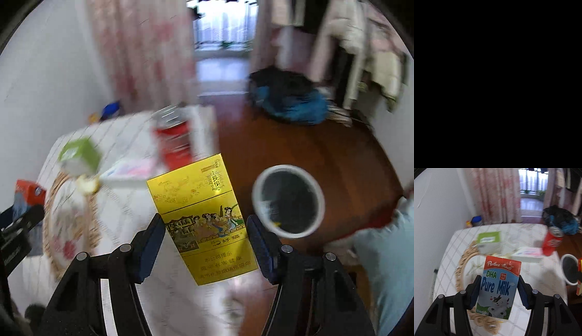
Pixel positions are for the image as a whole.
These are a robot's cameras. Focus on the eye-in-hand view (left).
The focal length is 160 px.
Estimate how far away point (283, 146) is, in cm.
91.0
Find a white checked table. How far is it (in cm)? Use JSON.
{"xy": [124, 207], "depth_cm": 27.2}
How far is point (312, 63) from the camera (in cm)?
64.8
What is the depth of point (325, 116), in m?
0.94
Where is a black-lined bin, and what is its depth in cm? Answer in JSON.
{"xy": [289, 201], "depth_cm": 57.7}
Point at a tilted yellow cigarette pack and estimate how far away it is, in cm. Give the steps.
Location: (200, 220)
Endpoints: (169, 235), (240, 210)
Size in the image = √((240 - 169)² + (235 - 210)²) = 75 px
True size ≈ 5.4 cm
Distance = focal length × true size / size in the image = 160 × 5.4 / 75 = 11.5 cm
